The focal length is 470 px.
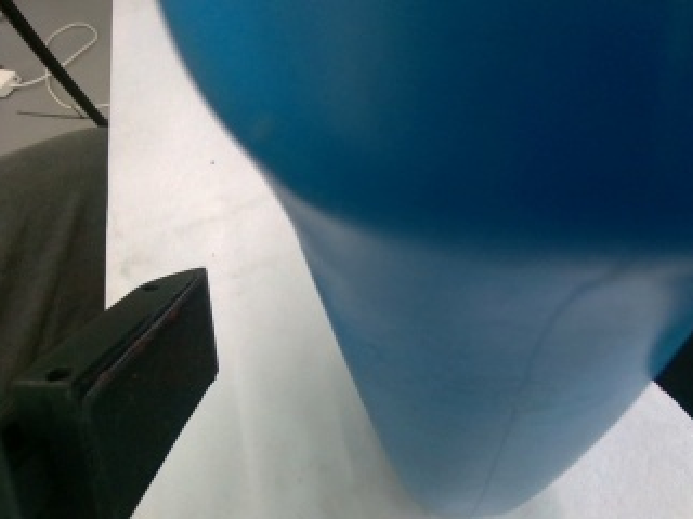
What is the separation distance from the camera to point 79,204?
383mm

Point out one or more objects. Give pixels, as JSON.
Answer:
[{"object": "bottle", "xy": [490, 325]}]

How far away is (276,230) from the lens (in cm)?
21.8

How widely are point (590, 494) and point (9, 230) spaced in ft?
1.309

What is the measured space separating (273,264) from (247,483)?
8.7 centimetres

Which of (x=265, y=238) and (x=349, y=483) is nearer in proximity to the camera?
(x=349, y=483)

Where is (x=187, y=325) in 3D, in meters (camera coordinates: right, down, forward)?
(-0.028, 0.012, 0.086)

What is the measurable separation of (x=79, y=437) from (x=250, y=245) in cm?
15.7

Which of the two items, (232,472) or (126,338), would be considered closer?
(126,338)

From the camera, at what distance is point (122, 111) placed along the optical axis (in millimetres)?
280

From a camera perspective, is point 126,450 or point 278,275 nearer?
point 126,450

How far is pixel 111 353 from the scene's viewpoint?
6.9 cm

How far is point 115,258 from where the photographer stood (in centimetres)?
22.4

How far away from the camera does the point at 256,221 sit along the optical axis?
22.2cm

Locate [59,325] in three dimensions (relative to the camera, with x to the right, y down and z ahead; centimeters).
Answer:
(-21.3, 5.0, 36.8)

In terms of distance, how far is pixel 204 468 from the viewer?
169mm

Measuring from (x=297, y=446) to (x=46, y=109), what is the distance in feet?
4.999

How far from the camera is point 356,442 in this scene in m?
0.164
